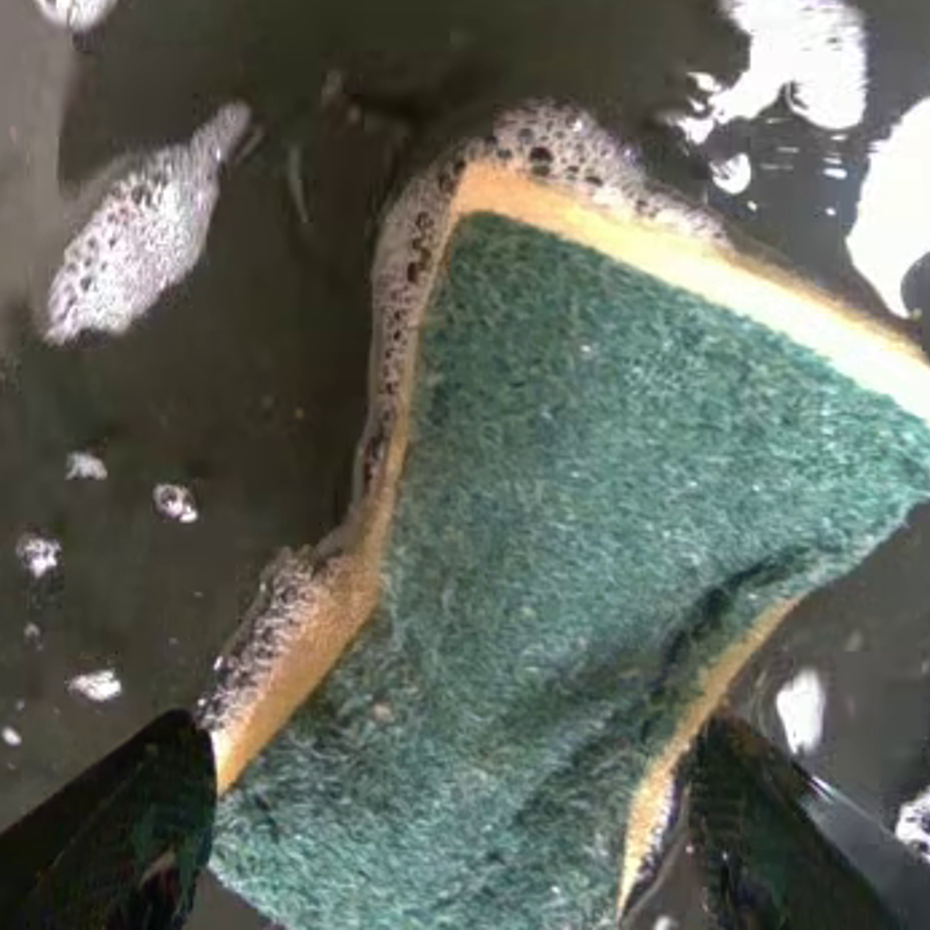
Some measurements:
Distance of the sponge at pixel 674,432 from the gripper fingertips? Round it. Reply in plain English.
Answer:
Straight-line range from the fingertips to the sponge at pixel 674,432: 4 centimetres.
